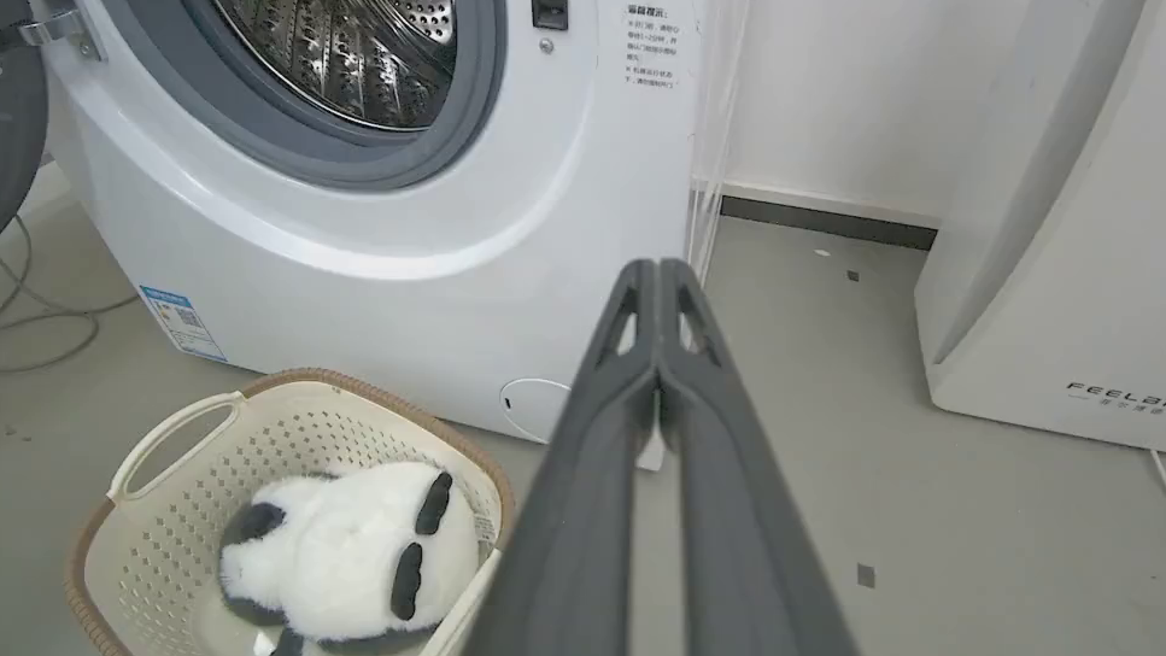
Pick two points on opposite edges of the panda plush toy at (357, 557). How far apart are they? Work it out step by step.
Real size: about 20.8 cm
Edge pixels: (227, 603), (474, 517)
Apparent size = sqrt((474 - 227)^2 + (603 - 517)^2) = 262 px
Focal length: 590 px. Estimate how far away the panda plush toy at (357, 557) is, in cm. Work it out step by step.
Depth = focal length * real size / apparent size = 590 * 20.8 / 262 = 46.8 cm
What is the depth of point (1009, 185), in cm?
57.3
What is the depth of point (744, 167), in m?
0.970
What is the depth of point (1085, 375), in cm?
61.4
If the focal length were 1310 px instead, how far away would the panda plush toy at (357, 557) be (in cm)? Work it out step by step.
Depth = focal length * real size / apparent size = 1310 * 20.8 / 262 = 104.0 cm
